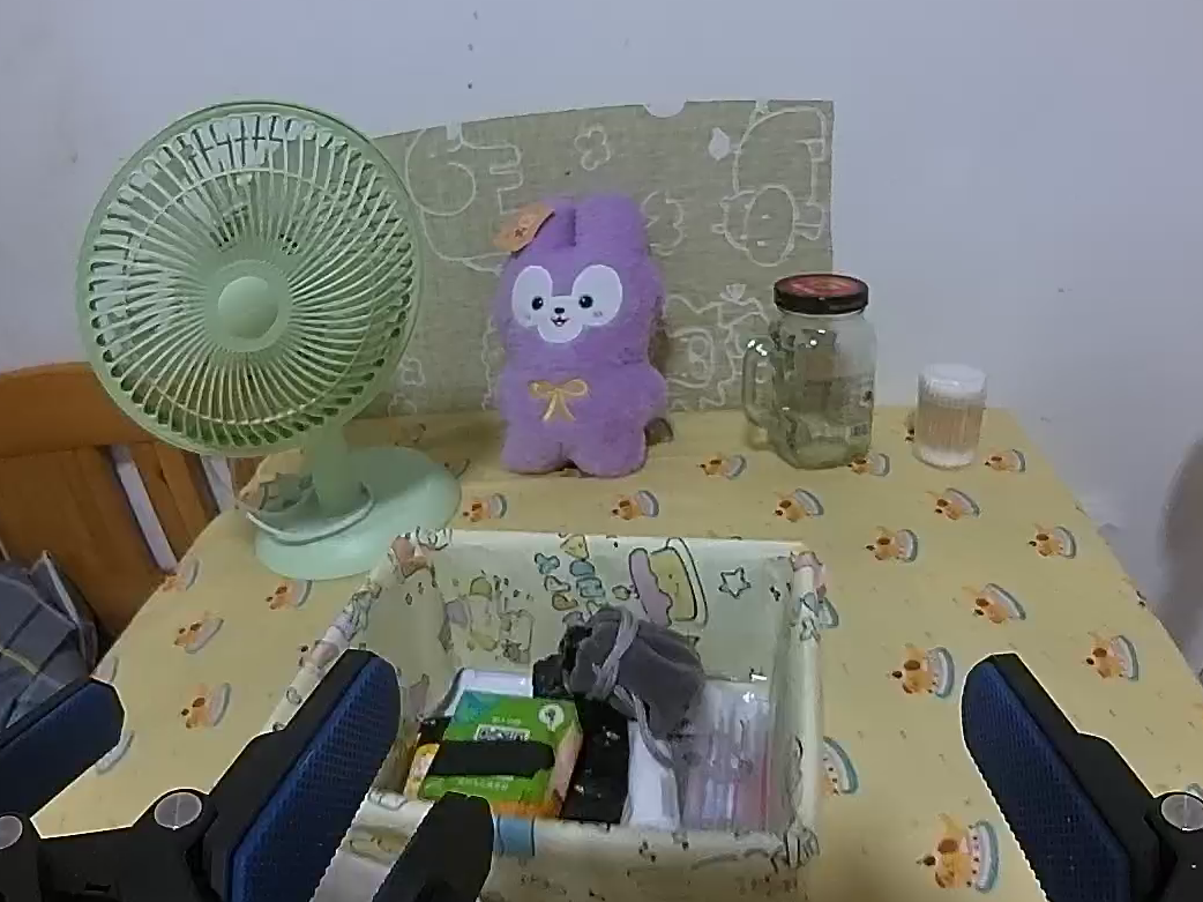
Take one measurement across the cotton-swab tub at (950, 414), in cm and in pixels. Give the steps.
Real size: about 8.4 cm
Edges: (940, 467), (956, 364)
Size in pixels = sqrt((956 - 940)^2 + (467 - 364)^2) = 104 px
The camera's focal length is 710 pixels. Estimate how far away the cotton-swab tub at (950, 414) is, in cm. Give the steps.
Depth = focal length * real size / size in pixels = 710 * 8.4 / 104 = 57.3 cm
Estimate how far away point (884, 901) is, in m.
0.244
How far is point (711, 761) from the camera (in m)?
0.294
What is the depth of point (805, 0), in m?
0.494
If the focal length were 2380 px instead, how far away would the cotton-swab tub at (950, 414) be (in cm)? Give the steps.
Depth = focal length * real size / size in pixels = 2380 * 8.4 / 104 = 192.2 cm
